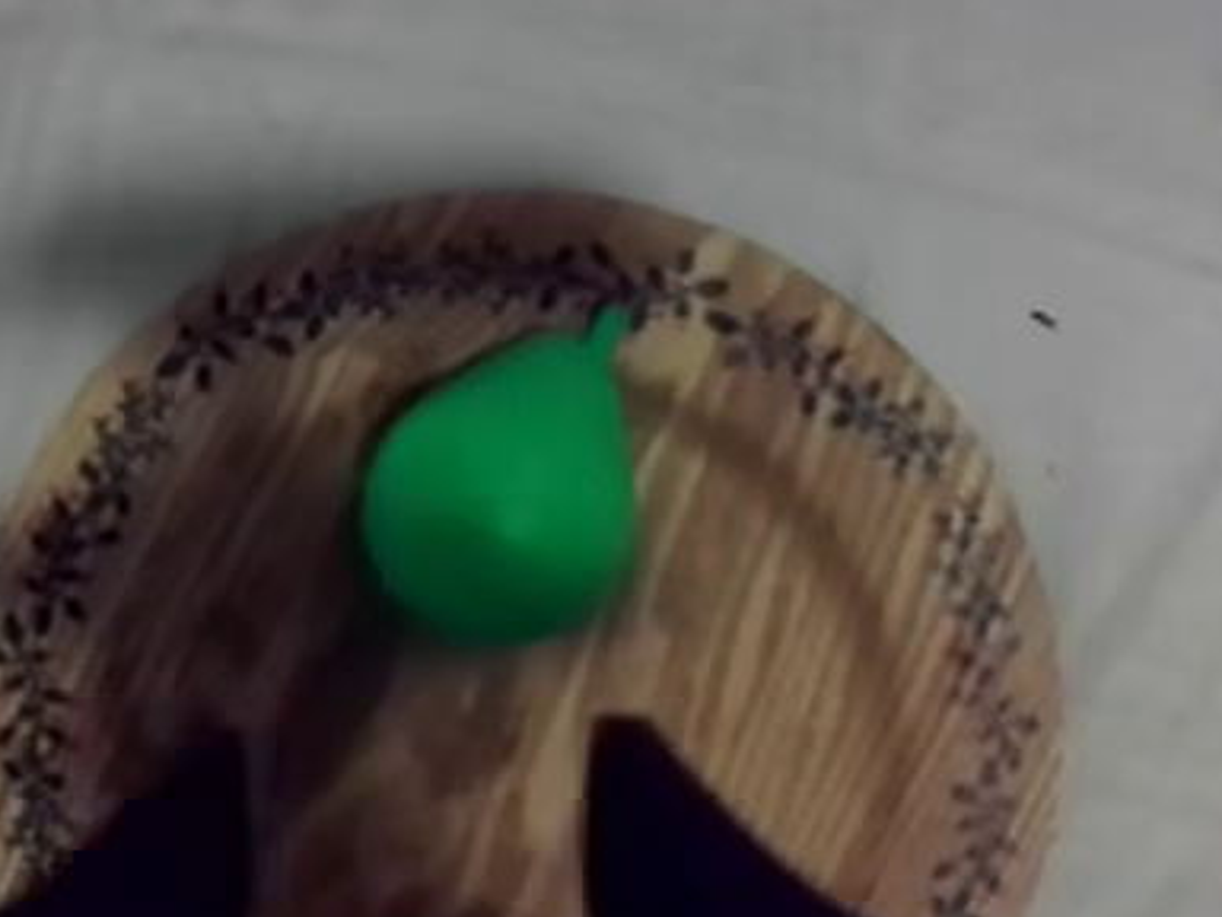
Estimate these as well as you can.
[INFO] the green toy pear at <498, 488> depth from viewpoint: 28.0 cm
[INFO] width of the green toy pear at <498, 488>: 6.7 cm
